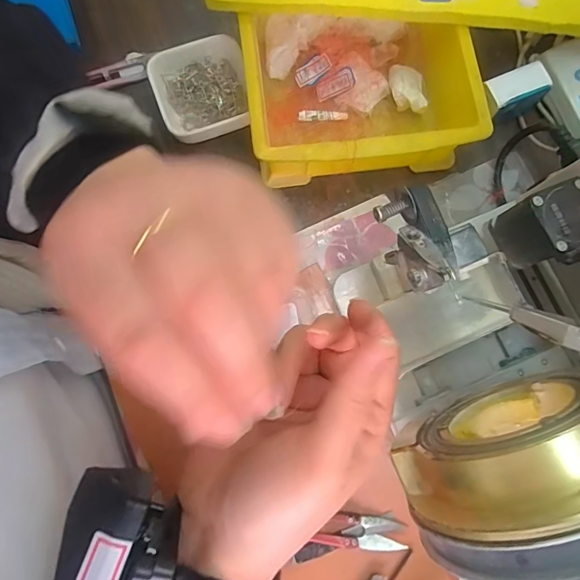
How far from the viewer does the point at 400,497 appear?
35.1 cm

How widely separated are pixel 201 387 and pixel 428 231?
0.158m

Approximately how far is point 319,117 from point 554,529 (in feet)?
1.069

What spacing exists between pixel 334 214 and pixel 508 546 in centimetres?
26.7

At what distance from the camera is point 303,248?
14.48 inches

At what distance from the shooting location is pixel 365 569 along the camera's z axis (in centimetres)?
33.7

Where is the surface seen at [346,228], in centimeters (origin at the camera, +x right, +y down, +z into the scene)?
(5.0, -5.5, 36.8)

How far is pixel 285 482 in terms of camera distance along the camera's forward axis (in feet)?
0.592

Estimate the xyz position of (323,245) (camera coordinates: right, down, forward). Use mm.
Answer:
(29, -40, 368)

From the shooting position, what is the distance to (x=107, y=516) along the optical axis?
0.602ft

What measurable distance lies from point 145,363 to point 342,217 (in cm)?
27.6

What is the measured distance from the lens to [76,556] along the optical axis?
7.11 inches

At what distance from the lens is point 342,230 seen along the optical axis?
0.368 m

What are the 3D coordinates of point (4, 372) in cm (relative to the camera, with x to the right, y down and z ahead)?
(-13.2, 3.7, 21.2)

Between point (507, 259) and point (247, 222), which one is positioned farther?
point (507, 259)

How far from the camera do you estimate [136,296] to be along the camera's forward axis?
119mm

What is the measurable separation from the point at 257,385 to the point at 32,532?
15.0cm

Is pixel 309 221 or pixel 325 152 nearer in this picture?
pixel 325 152

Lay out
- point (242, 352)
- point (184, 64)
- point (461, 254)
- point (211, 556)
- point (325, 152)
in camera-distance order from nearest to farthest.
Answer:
1. point (242, 352)
2. point (211, 556)
3. point (461, 254)
4. point (325, 152)
5. point (184, 64)

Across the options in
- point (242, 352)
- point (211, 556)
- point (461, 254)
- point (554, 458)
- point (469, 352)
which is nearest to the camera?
point (242, 352)

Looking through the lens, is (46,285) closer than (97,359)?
Yes

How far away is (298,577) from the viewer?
338mm

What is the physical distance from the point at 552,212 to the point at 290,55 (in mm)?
255
